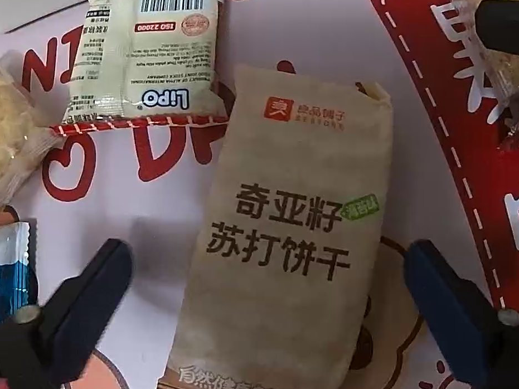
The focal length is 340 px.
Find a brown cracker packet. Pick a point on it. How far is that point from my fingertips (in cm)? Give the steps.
Where the fingertips would meet: pixel (263, 237), depth ≈ 13.1 cm
Brown cracker packet: pixel (283, 259), depth ≈ 10.2 cm
Forward = object depth − fingertip depth = 10.2 − 13.1 = -2.9 cm
Right of the fingertips ≈ 0.6 cm
Down from the fingertips ≈ 0.0 cm
Total distance = √(forward² + right² + down²) = √((-2.9)² + 0.6² + 0.0²) = 3.0 cm
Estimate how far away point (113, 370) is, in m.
0.106
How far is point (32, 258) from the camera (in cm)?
11.9
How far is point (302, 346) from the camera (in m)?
0.095
